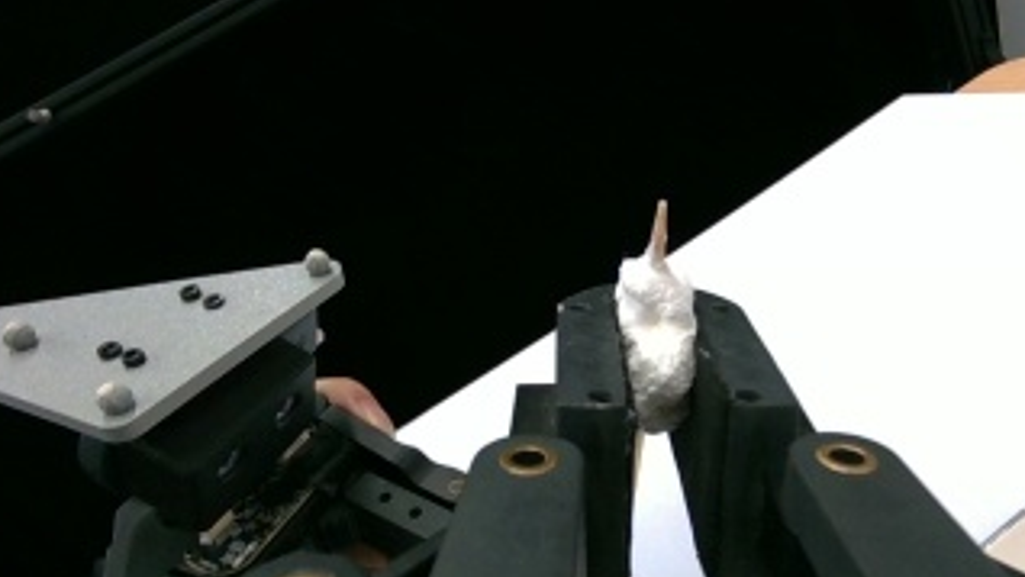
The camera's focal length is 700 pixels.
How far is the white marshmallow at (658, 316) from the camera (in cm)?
10.0
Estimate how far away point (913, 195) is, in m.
0.412
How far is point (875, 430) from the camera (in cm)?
27.0
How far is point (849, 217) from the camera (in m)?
0.426
